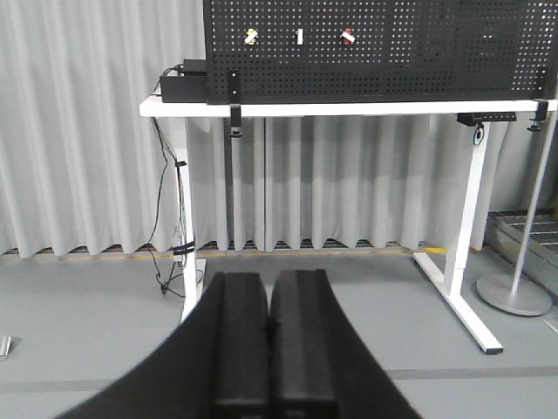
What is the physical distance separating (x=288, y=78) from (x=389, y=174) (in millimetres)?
1013

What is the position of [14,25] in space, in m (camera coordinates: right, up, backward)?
(-0.987, 0.639, -1.676)

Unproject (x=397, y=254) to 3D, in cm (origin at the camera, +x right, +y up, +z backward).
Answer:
(62.5, -31.2, -210.4)

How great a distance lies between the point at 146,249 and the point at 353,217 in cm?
101.7

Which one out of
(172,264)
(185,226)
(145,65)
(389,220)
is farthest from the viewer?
(389,220)

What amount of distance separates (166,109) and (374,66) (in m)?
0.572

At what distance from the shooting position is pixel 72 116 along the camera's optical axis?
1.824 m

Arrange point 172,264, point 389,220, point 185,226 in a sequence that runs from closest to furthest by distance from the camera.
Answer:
point 185,226 → point 172,264 → point 389,220

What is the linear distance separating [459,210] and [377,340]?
22.65 inches

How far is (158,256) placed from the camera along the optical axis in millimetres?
2054

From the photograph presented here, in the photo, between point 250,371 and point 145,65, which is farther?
point 145,65

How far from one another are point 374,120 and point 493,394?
113.4cm

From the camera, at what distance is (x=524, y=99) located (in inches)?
48.88

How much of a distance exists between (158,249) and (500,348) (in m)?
1.480

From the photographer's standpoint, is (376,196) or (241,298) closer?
(241,298)

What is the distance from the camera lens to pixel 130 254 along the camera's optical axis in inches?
81.19

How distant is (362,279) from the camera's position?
1895 mm

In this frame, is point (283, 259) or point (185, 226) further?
point (283, 259)

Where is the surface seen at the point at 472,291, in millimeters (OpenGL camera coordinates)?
(851, -421, -1816)

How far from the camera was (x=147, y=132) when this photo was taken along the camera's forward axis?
6.123ft

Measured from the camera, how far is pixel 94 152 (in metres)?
1.920

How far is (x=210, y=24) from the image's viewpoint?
1096 millimetres

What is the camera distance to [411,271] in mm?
1966
